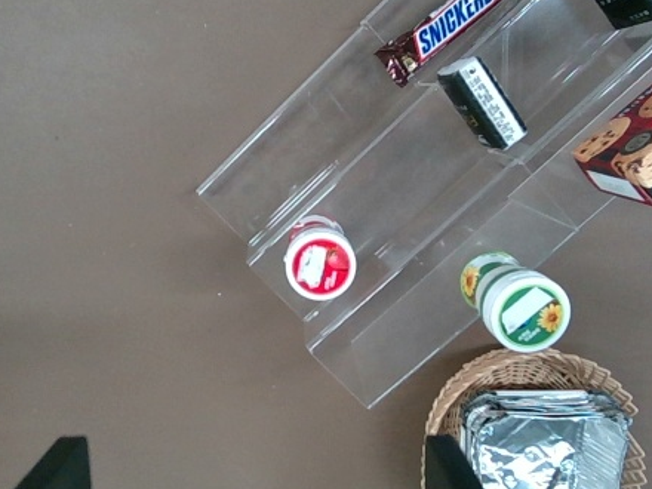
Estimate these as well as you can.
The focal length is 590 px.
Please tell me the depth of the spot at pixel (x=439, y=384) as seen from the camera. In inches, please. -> Maybe 26.2in.
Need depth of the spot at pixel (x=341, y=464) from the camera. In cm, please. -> Depth: 67.4cm.
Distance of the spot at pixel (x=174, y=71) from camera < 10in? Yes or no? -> No
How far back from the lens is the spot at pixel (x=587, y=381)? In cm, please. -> Close to 62.2cm.
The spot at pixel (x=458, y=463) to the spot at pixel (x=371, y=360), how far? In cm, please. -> 42.6cm or so.
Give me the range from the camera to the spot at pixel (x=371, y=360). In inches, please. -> It's about 21.6in away.
